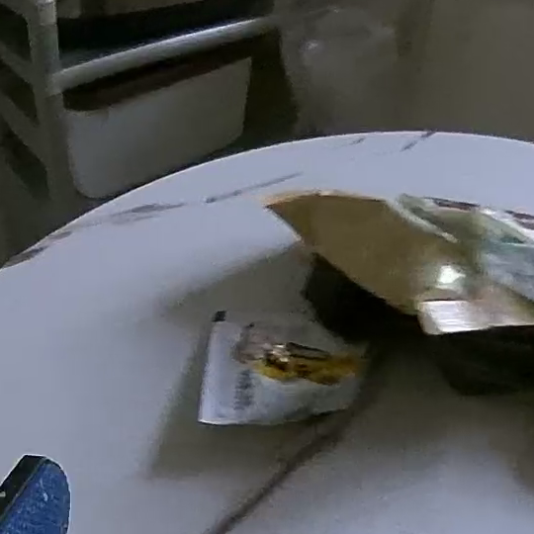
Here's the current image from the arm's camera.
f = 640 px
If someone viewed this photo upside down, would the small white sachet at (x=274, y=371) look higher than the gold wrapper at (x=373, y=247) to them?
yes
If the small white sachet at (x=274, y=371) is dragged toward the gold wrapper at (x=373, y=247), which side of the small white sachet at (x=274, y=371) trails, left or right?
left
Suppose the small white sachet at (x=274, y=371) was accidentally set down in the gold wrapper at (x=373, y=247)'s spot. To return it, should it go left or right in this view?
left
